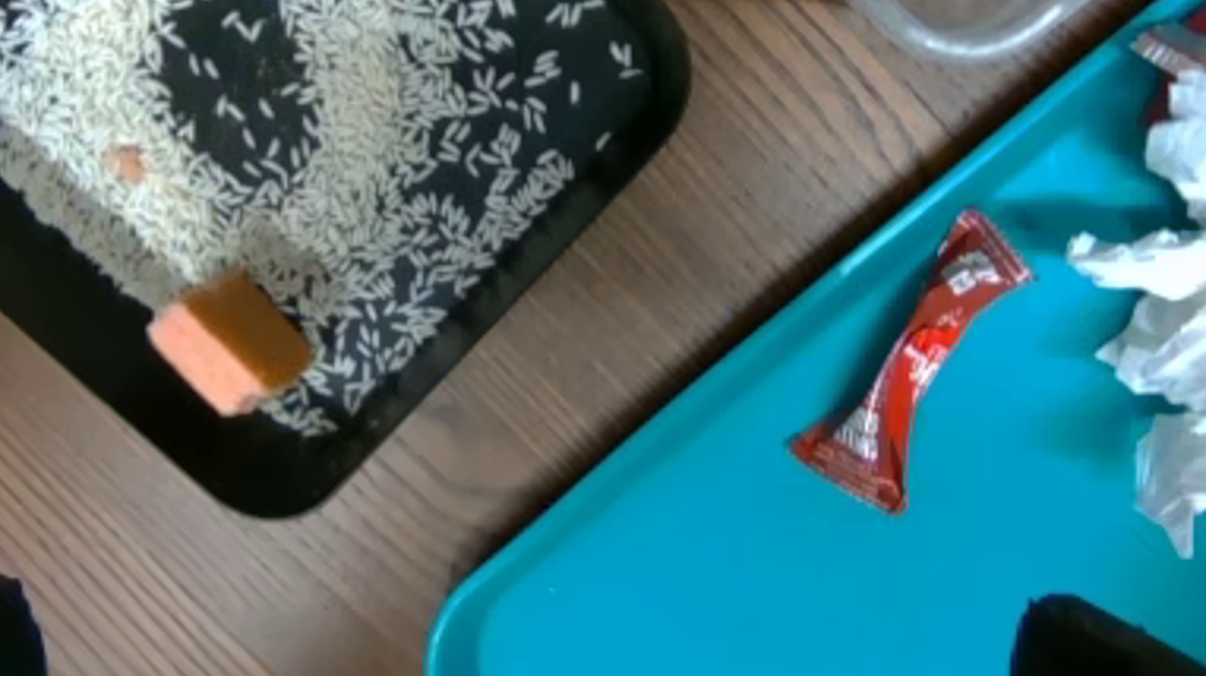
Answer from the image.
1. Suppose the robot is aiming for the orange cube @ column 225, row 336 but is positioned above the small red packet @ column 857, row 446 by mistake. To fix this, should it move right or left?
left
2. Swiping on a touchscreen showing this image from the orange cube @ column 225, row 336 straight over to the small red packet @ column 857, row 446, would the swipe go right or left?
right
